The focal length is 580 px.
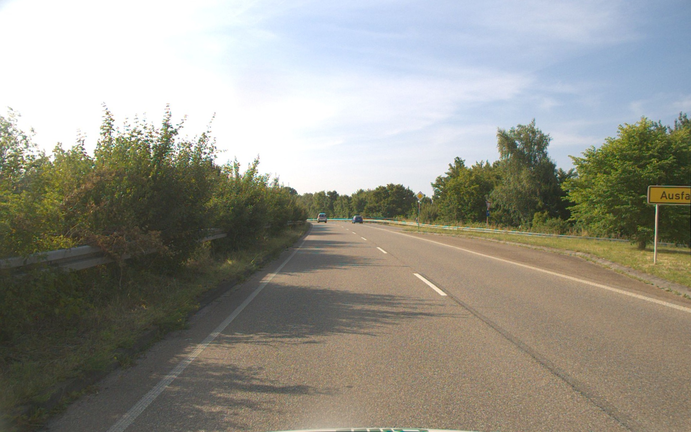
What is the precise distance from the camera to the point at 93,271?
8.13 m

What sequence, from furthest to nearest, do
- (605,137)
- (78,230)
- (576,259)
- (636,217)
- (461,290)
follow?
(605,137), (636,217), (576,259), (461,290), (78,230)

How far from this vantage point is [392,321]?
8287 millimetres

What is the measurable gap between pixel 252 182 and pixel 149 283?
9849 millimetres

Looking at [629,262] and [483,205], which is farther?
[483,205]

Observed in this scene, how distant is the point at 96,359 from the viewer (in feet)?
17.4

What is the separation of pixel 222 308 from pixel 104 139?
138 inches

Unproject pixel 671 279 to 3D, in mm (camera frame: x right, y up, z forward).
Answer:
(6948, -1395, 12594)

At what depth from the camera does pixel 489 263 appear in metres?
17.6

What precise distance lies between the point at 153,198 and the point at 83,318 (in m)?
3.27

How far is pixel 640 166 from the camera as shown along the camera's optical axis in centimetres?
2668

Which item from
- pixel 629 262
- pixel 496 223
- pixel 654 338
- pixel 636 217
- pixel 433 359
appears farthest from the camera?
pixel 496 223

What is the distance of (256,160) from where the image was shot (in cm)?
1910

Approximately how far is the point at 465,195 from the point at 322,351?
5811 centimetres

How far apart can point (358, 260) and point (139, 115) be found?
9707 mm

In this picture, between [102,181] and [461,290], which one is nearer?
[102,181]

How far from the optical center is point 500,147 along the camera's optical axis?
58006mm

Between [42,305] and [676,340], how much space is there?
7.55m

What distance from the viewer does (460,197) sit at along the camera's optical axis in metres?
65.3

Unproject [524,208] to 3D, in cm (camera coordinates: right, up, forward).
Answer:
(1721, 32, 5787)

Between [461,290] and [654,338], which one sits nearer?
[654,338]

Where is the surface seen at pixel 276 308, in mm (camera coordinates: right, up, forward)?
(-1193, -1458, 9267)

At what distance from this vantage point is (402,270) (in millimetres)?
15416
